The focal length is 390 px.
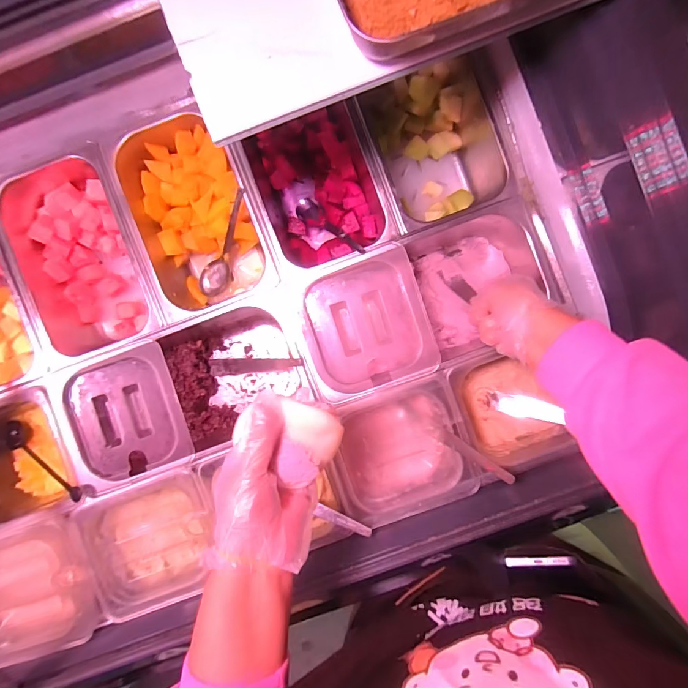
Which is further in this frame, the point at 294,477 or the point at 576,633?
the point at 294,477

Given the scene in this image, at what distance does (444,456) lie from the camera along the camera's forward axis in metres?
0.53

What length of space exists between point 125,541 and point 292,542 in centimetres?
35.0

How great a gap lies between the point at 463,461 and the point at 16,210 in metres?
0.68

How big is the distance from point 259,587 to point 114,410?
1.122 ft

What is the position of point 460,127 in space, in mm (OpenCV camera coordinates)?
(165, -306, 555)

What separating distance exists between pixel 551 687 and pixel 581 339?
0.797ft

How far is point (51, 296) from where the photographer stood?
55.3cm

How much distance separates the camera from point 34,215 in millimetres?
550

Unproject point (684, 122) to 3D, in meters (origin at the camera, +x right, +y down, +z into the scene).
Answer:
(0.286, -0.186, 0.331)

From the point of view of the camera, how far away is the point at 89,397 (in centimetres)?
52.0

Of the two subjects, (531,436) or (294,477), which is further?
(531,436)

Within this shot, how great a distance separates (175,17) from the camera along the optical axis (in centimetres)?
34.2

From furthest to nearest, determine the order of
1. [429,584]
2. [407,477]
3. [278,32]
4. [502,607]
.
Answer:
[407,477]
[429,584]
[278,32]
[502,607]

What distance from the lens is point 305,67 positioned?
1.116 ft

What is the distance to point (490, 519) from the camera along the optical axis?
49.5cm

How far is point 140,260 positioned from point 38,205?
0.639 ft

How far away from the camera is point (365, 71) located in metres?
0.34

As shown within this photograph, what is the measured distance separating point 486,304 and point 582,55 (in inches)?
9.93

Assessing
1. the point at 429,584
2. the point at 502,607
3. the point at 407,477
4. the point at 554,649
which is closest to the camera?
the point at 554,649

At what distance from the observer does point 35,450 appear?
0.57 metres

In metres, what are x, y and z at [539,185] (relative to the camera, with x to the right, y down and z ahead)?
(0.245, -0.198, 0.493)

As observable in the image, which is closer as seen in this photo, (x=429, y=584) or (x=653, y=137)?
(x=653, y=137)
